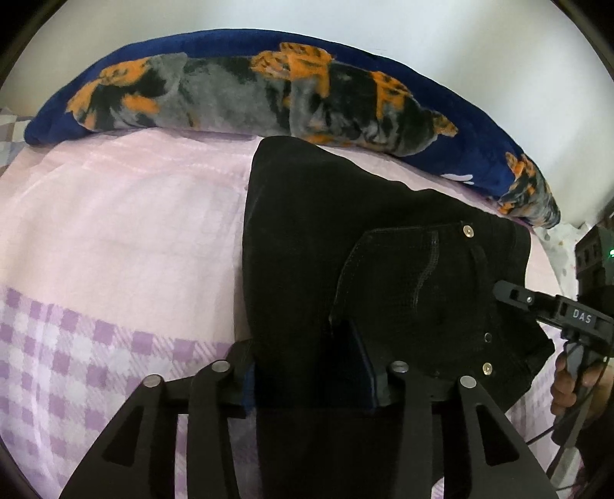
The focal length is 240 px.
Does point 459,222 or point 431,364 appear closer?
point 431,364

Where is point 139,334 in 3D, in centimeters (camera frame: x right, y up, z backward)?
(-9.4, -4.1, -10.3)

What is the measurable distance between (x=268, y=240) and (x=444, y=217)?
12.8 centimetres

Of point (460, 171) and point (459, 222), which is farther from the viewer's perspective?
point (460, 171)

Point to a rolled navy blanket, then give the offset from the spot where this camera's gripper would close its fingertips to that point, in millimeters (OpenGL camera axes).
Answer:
(268,89), offset (-35, 185, -37)

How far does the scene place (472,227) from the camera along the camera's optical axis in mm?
152

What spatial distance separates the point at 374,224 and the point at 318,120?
0.138 metres

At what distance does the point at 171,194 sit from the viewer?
0.491 feet

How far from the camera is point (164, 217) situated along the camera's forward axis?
0.140 meters

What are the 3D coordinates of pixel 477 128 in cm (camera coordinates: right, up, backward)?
(22.7, 17.6, -21.9)

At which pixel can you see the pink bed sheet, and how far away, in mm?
(116,229), 122 mm

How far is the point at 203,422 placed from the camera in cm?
4.9

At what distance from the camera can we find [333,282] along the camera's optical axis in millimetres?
114

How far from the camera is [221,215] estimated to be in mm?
156

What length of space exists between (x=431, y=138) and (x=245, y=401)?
290 millimetres

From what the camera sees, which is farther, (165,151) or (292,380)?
(165,151)

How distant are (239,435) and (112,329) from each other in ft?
0.300

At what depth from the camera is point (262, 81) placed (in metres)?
0.161

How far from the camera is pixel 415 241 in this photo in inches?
5.34
